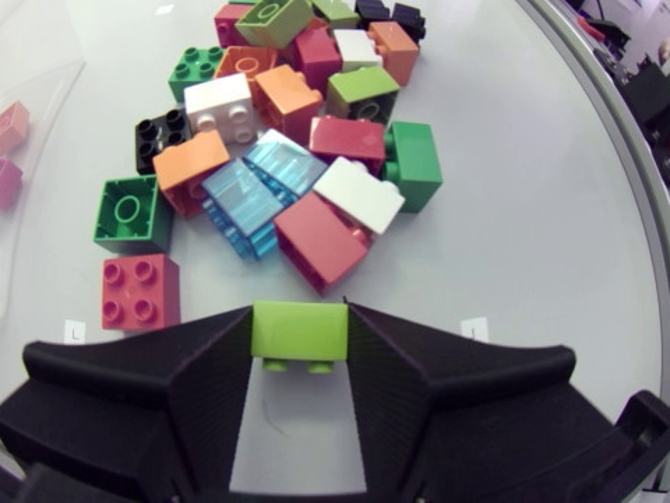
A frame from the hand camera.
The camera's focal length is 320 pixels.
more distant of the lime-green brick at (299,336) / pixel (285,288):
pixel (285,288)
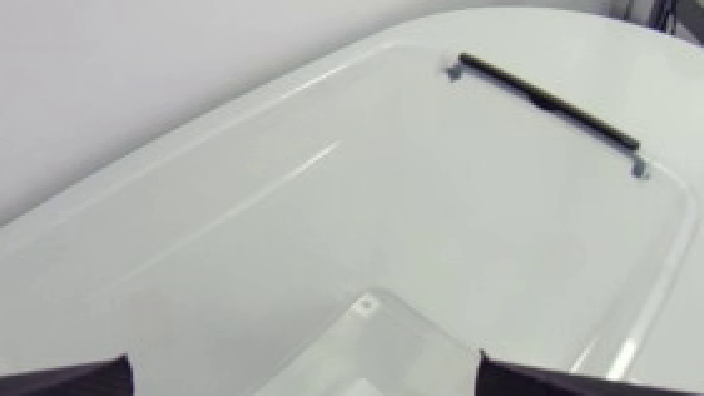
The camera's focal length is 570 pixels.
more distant of pixel (146,101) / pixel (394,51):
pixel (146,101)
